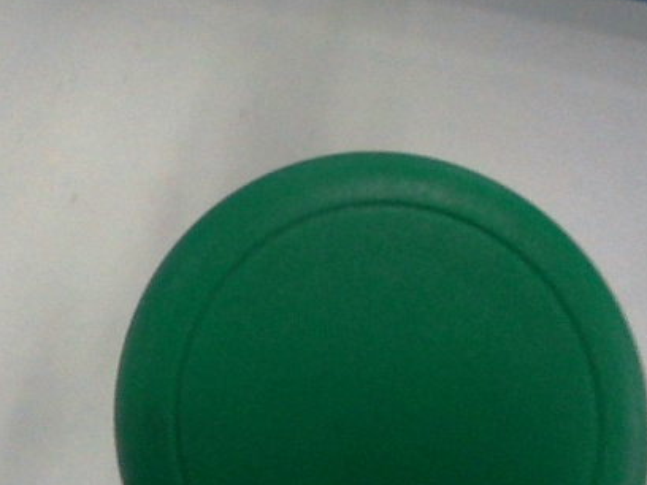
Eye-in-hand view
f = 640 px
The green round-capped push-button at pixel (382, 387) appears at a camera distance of 7 cm.
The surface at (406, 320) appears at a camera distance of 7 cm.
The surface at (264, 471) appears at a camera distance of 6 cm.
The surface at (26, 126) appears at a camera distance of 29 cm.
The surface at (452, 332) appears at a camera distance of 7 cm.
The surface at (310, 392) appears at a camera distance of 7 cm.
